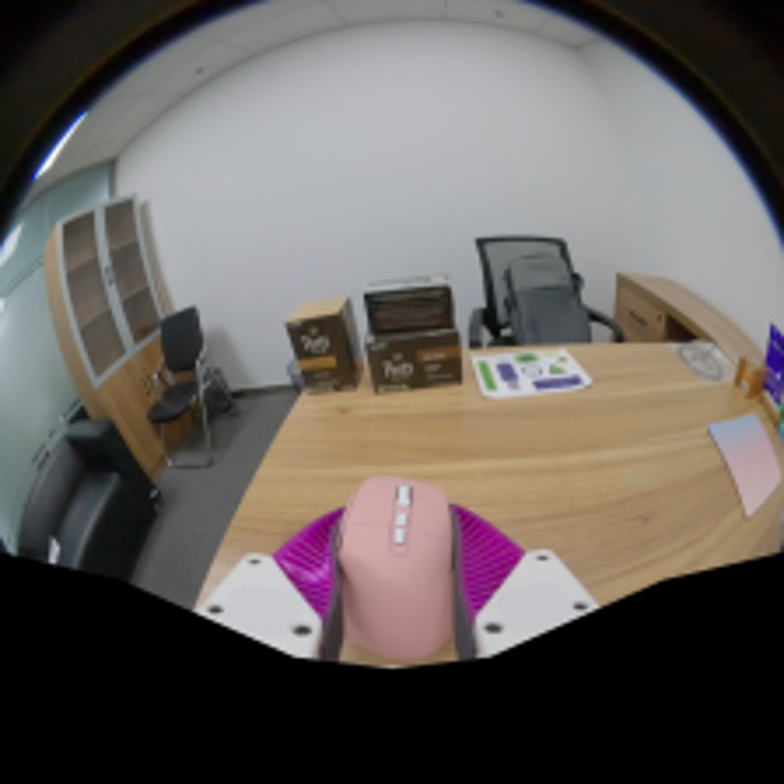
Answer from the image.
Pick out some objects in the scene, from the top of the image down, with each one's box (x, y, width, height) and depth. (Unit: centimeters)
black chair: [469, 238, 154, 108], 103.1 cm
gray backpack: [504, 252, 88, 94], 101.9 cm
wooden drawer cabinet: [616, 284, 49, 59], 94.6 cm
brown cardboard box: [287, 298, 73, 94], 49.4 cm
black chair: [147, 308, 91, 161], 188.6 cm
brown cardboard box: [368, 329, 94, 63], 48.8 cm

